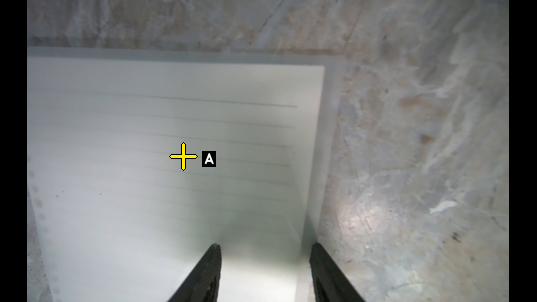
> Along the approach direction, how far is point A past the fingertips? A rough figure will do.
0.02m
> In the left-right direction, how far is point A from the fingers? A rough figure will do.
0.05m to the left
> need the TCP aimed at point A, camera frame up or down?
up
